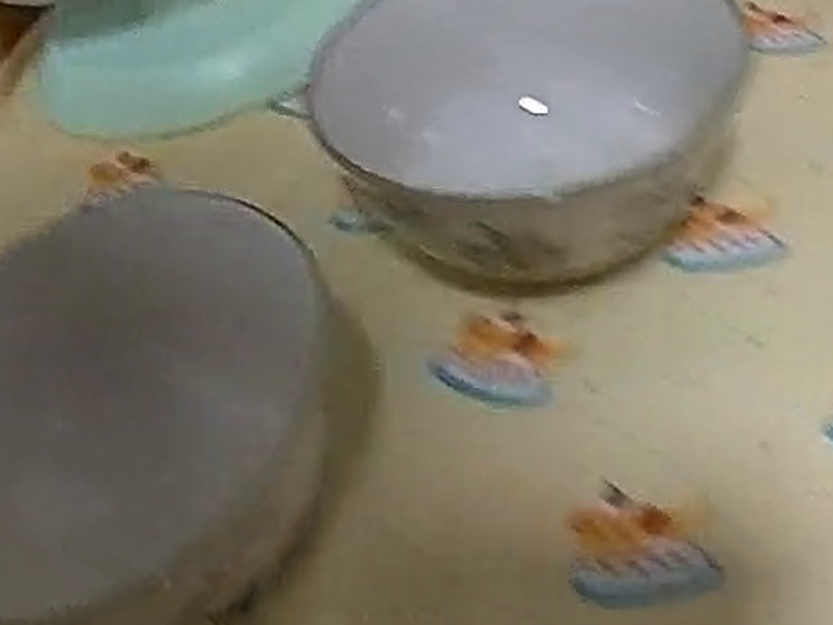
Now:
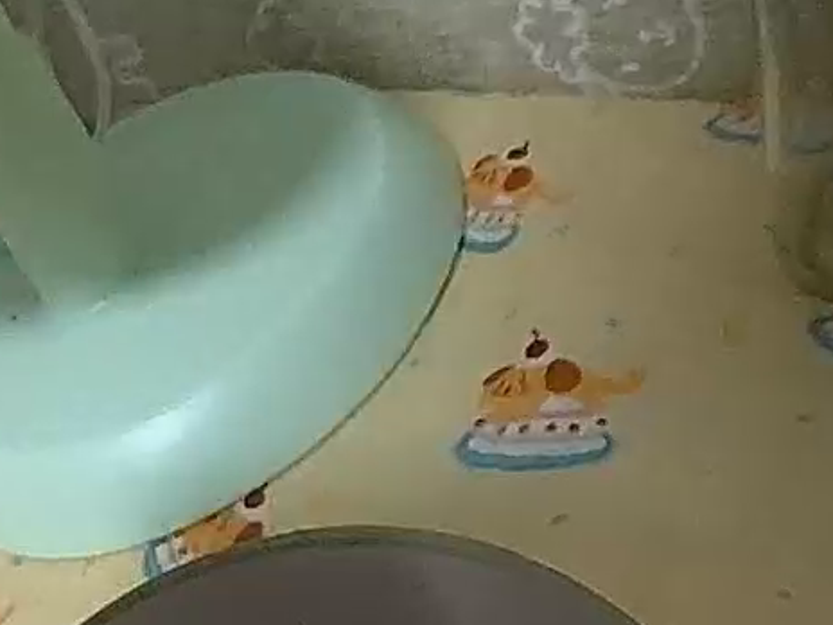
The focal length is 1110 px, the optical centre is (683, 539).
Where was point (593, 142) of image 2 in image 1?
out of view
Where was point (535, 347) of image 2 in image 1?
out of view
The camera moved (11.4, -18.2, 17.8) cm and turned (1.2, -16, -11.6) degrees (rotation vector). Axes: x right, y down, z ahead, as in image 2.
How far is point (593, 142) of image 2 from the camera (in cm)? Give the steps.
Same point in image 1: out of view, so can't triangulate
Depth ≈ 28.8 cm
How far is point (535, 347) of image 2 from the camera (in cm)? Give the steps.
Same point in image 1: out of view, so can't triangulate
Depth ≈ 25.0 cm
